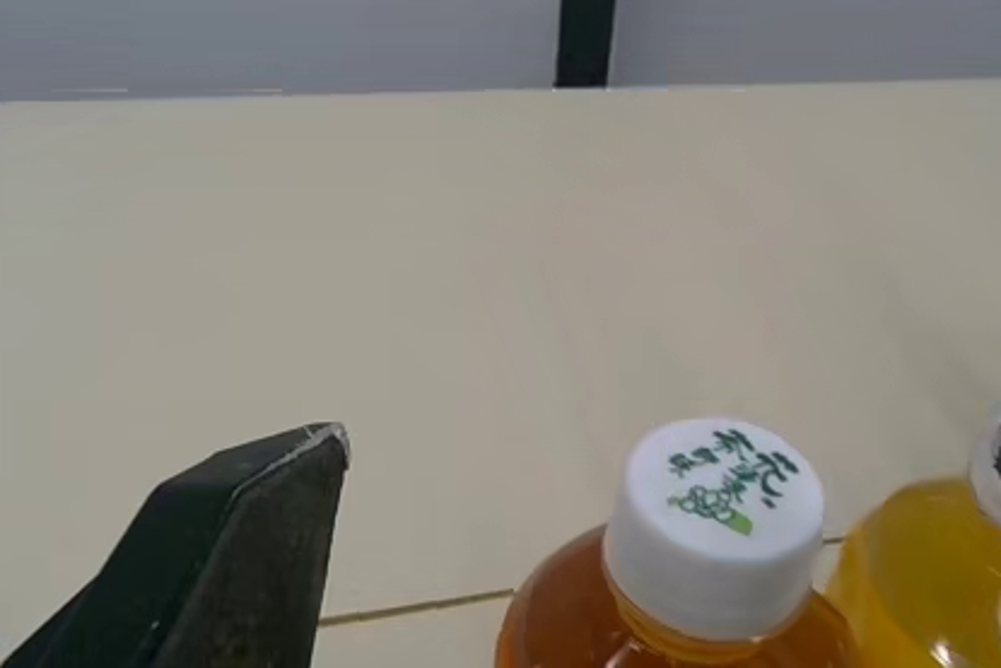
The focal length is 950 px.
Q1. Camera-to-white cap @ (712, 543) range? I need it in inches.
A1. Maybe 4.9 inches.

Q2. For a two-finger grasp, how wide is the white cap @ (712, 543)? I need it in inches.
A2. It's about 1.1 inches across.

